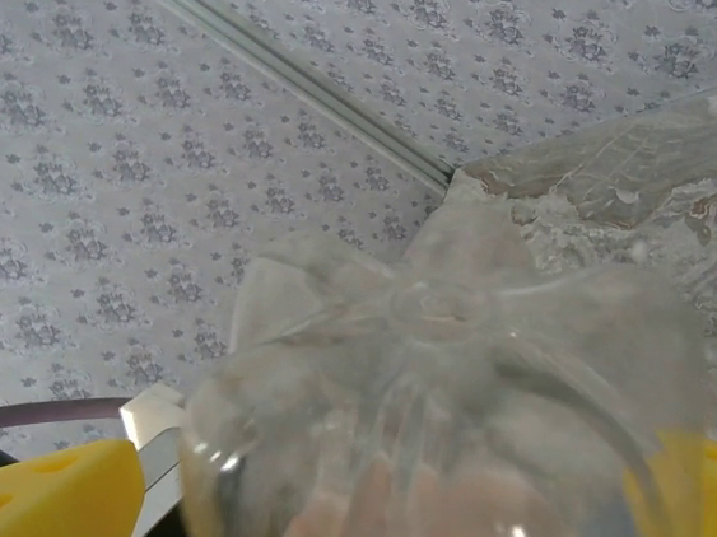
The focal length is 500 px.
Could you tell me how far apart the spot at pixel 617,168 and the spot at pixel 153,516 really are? roughly 21.3 in
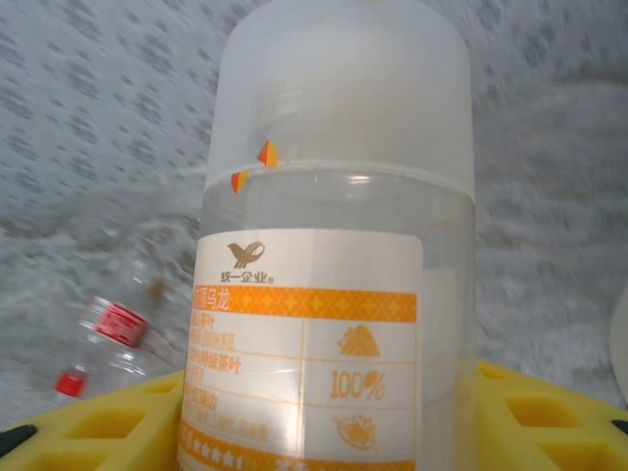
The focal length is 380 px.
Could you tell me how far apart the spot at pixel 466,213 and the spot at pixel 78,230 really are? roughly 25.8 in
